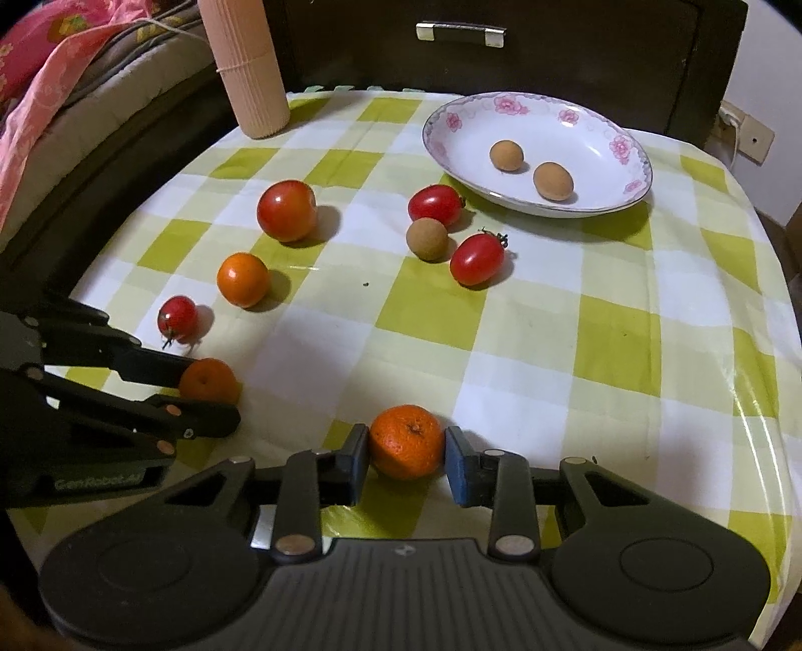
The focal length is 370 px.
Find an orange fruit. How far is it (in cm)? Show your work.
Location: (407, 439)
Opposite edges: (406, 404), (406, 479)
Span in the image = 479 - 404 = 75 px
Actual span ≈ 2.9 cm
Depth = focal length · actual span / span in the image = 370 · 2.9 / 75 = 14.3 cm
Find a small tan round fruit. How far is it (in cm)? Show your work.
Location: (427, 238)
Opposite edges: (406, 239), (448, 239)
Span in the image = 448 - 406 = 42 px
Actual span ≈ 2.6 cm
Depth = focal length · actual span / span in the image = 370 · 2.6 / 42 = 22.9 cm
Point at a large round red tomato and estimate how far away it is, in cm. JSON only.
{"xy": [288, 207], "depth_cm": 22.1}
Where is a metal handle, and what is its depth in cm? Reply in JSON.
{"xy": [457, 32], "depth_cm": 26.9}
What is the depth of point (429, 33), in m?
0.279
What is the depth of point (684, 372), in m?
0.175
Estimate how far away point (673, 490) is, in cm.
14.5
